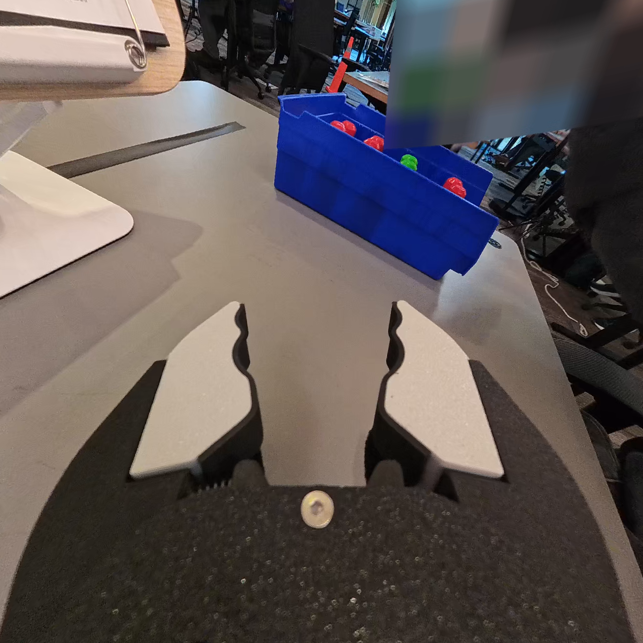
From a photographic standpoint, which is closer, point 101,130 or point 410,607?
point 410,607

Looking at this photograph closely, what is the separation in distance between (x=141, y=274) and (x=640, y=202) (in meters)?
0.49

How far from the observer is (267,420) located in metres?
0.18

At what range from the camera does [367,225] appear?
0.36 meters

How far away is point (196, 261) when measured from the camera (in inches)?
9.85

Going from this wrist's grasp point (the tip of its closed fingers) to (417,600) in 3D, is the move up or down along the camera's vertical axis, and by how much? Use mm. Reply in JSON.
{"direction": "down", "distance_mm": 50}

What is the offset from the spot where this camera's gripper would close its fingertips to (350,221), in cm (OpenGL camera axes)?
(4.1, 12.6, -22.1)

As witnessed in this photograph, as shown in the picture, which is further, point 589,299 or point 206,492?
point 589,299

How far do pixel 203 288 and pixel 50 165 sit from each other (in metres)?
0.21

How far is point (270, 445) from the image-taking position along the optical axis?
0.17 m

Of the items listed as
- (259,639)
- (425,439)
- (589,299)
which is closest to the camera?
(259,639)

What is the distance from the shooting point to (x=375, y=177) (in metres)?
0.31

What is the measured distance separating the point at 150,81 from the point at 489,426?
0.27 m

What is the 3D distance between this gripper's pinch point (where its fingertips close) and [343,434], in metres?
0.10

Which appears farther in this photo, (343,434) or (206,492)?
(343,434)

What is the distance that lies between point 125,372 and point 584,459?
1.275 ft

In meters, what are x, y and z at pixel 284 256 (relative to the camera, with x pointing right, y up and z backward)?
(-0.041, 0.071, -0.296)

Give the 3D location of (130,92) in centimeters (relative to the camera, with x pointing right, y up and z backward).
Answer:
(-12.2, 14.6, -17.2)

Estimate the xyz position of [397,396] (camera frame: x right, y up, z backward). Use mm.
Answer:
(21, -21, -76)

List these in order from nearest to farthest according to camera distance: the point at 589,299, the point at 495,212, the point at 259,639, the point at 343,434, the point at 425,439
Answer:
the point at 259,639 < the point at 425,439 < the point at 343,434 < the point at 589,299 < the point at 495,212

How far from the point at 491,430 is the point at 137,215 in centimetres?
32.2

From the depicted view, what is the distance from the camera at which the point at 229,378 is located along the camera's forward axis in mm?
82

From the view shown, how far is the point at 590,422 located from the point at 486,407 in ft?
1.59

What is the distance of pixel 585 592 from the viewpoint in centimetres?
4.3

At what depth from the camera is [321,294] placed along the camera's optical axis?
27.7 centimetres

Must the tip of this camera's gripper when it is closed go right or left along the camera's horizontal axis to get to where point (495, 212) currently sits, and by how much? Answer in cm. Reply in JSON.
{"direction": "right", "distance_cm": 212.0}

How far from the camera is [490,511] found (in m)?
0.05
